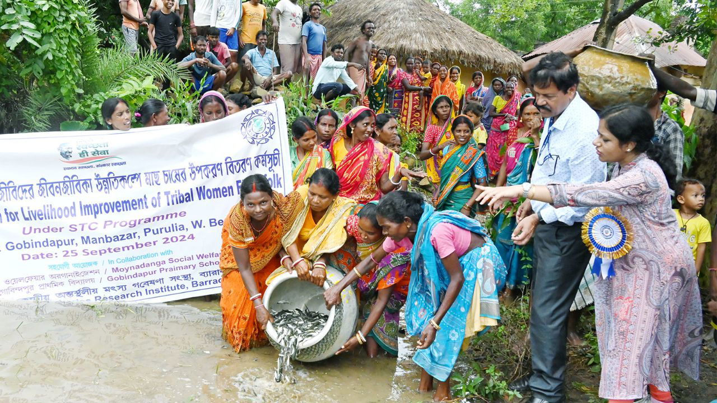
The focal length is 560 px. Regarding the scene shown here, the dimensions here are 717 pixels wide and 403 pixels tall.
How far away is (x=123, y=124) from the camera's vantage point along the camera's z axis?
4.60 metres

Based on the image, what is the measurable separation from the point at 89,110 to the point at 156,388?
10.5ft

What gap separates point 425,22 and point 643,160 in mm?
13371

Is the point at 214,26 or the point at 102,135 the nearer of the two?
the point at 102,135

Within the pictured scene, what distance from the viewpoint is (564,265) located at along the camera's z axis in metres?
3.09

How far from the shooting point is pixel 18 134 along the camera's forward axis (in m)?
4.19

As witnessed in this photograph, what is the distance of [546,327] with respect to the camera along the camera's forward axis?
3.11 metres

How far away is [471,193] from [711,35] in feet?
8.73

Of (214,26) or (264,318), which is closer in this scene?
(264,318)

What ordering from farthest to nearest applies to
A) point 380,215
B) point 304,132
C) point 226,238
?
point 304,132 > point 226,238 > point 380,215

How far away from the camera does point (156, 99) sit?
5418 millimetres

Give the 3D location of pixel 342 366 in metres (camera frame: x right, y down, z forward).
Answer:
(-0.11, 1.09, 3.73)

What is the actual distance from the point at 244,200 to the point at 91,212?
148 centimetres

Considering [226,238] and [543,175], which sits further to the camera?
[226,238]

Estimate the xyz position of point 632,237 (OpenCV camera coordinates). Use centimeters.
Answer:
(131, 17, 269)

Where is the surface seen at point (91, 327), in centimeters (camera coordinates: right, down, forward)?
(-183, 86, 385)

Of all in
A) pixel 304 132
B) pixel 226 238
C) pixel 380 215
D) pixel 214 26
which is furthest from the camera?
pixel 214 26

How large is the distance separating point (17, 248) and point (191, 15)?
5.91 metres

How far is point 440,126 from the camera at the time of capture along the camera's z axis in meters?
7.43

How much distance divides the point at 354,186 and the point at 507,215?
51.1 inches

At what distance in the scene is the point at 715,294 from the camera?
311 cm

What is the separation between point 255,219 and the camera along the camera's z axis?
379cm

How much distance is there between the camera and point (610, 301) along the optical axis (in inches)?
112
